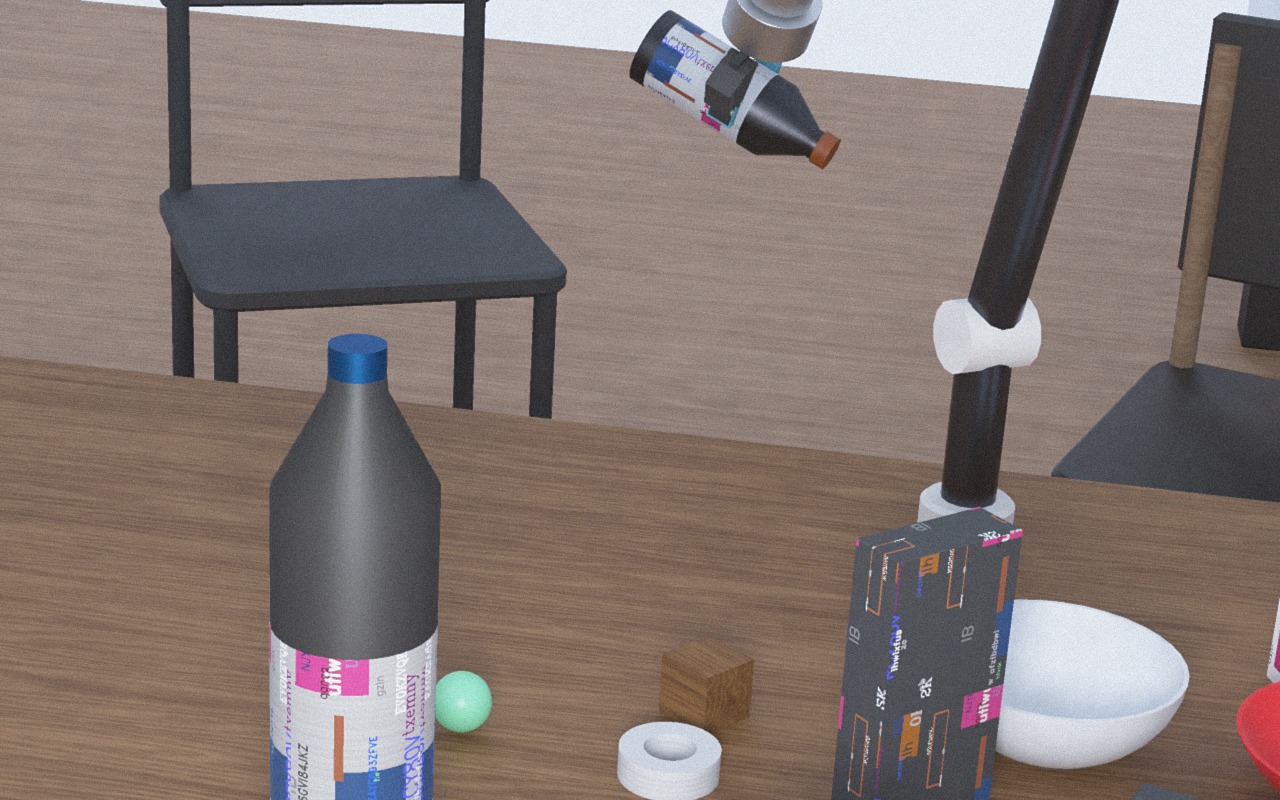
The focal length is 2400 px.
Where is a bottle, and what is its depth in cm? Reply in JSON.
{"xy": [354, 594], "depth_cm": 121.0}
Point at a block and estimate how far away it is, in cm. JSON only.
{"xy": [706, 684], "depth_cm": 147.2}
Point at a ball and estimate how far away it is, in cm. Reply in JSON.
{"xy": [462, 701], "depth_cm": 145.2}
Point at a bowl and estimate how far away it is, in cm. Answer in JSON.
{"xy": [1084, 683], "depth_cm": 154.5}
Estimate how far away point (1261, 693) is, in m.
1.491
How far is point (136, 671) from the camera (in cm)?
152.2
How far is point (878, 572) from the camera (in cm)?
133.0
